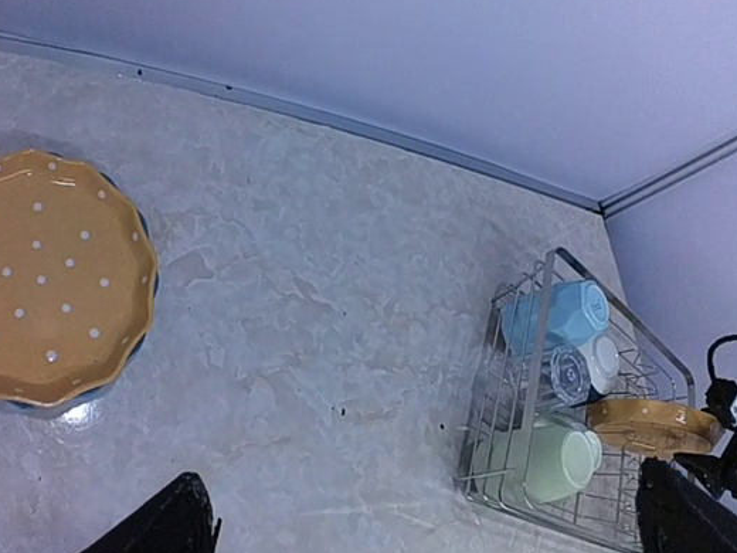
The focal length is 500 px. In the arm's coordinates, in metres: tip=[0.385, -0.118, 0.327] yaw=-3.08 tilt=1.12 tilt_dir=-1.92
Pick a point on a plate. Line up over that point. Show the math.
Plate: at (57, 251)
Where the gripper would land: (154, 491)
Offset right in the image ≈ -0.110 m
Offset up in the image ≈ 0.154 m
Image right, in the arm's axes = (cos(yaw), sin(yaw)) = (cos(-3.08), sin(-3.08)) = (-0.998, -0.062)
Image up, in the arm's axes = (-sin(yaw), cos(yaw)) = (0.062, -0.998)
Move = offset right × image right + offset up × image up = -0.110 × (-0.998, -0.062) + 0.154 × (0.062, -0.998) = (0.119, -0.147) m
New position = tip + move = (0.385, -0.118) + (0.119, -0.147) = (0.504, -0.265) m
Distance to move = √(0.119² + (-0.147)²) = 0.189 m
Lined up already (within 0.02 m)? 0.189 ≥ 0.02, so no
